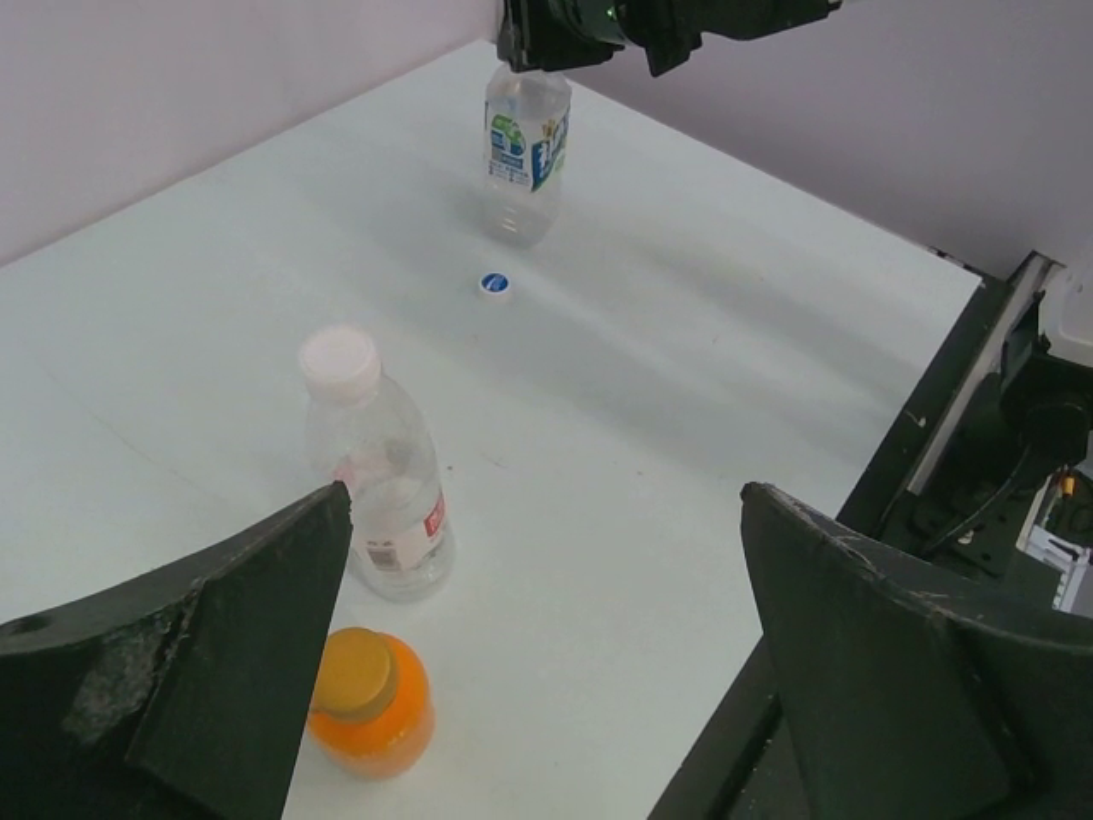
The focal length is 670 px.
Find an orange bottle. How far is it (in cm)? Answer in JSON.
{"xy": [369, 718], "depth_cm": 30.8}
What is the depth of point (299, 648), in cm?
11.8
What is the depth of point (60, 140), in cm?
60.0
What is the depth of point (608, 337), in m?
0.601
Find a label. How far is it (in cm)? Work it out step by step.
Location: (525, 166)
Endpoints: (487, 146), (564, 150)
Span in pixels = √((564 − 487)² + (150 − 146)²) = 77 px
True span ≈ 6.9 cm
Distance from the camera = focal length × true span / span in pixels = 670 × 6.9 / 77 = 60.0 cm
